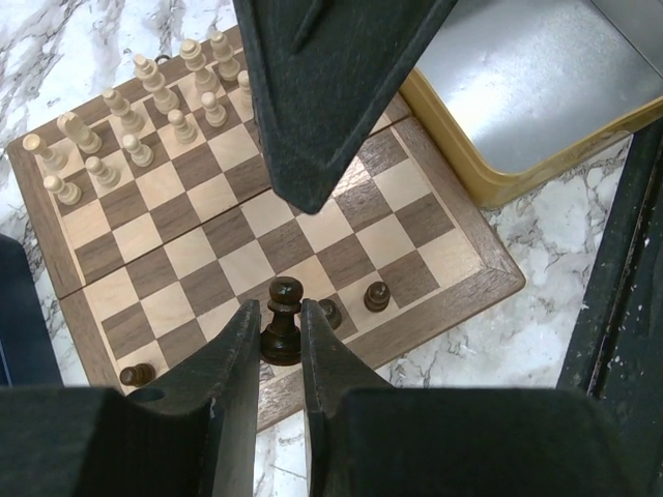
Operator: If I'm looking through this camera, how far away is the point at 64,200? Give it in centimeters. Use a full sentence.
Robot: The point at 64,200 sits 31.9 centimeters from the camera.
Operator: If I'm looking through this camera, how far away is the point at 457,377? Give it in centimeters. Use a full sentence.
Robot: The point at 457,377 sits 30.8 centimeters from the camera.
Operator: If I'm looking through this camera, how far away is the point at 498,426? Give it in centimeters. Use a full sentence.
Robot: The point at 498,426 sits 3.3 centimeters from the camera.
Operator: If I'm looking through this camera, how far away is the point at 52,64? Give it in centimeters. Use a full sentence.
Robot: The point at 52,64 sits 39.0 centimeters from the camera.
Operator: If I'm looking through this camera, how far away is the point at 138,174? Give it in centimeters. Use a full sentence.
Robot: The point at 138,174 sits 32.9 centimeters from the camera.
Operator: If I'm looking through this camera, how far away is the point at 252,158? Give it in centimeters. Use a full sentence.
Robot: The point at 252,158 sits 32.8 centimeters from the camera.
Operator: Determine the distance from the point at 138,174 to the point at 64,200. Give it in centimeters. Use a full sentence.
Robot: A straight line from the point at 138,174 to the point at 64,200 would be 5.7 centimeters long.
